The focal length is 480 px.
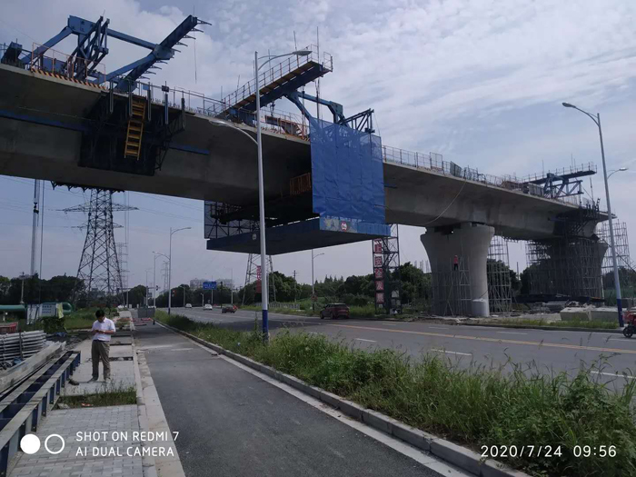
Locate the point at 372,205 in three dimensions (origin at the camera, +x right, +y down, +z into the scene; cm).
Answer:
(341, -207, 3012)

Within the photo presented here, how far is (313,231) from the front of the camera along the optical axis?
28.0m

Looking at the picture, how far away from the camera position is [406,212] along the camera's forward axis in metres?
34.2

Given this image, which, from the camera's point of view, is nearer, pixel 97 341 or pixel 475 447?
pixel 475 447

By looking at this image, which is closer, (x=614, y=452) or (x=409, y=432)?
(x=614, y=452)

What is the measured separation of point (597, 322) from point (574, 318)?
3.34 meters

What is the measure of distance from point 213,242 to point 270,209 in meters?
6.49

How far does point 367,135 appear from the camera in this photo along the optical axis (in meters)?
31.2

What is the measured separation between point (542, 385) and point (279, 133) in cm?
2213

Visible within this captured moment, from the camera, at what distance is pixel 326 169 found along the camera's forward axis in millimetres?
28172

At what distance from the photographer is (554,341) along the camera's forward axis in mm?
17922

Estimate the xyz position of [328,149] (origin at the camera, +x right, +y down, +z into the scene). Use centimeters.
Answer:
(63, -533, 2855)

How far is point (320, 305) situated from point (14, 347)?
5047cm

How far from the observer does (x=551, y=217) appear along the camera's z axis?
4566 centimetres

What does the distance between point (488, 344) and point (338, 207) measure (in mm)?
13514

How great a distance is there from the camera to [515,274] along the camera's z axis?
7006 cm

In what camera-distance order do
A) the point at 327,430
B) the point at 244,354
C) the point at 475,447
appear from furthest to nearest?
the point at 244,354 > the point at 327,430 > the point at 475,447

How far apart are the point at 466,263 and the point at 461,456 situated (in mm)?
34000

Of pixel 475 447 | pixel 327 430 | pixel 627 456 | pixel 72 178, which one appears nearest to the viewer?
pixel 627 456

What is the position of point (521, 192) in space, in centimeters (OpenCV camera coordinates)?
(1644, -373, 3844)

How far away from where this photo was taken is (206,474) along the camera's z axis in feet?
17.4

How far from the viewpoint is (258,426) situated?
23.5 ft
